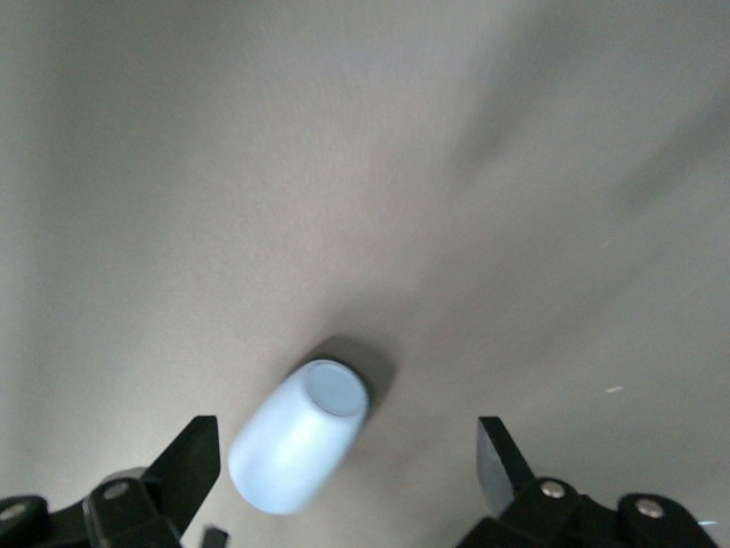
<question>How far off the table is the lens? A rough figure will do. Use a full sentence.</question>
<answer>The lens's height over the table is 23 cm.</answer>
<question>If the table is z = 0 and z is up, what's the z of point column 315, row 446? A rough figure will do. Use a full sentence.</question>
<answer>Measured up from the table, point column 315, row 446 is at 6 cm.</answer>
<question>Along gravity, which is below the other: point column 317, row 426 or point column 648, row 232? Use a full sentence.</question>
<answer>Of point column 317, row 426 and point column 648, row 232, point column 648, row 232 is lower.</answer>
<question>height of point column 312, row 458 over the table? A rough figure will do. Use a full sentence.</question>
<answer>Measured up from the table, point column 312, row 458 is at 6 cm.</answer>
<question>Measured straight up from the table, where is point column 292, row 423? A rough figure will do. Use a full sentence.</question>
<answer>Point column 292, row 423 is 6 cm above the table.</answer>
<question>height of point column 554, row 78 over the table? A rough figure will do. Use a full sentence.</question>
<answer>Relative to the table, the height of point column 554, row 78 is 0 cm.</answer>
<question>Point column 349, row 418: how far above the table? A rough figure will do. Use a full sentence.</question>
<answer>Relative to the table, the height of point column 349, row 418 is 4 cm.</answer>
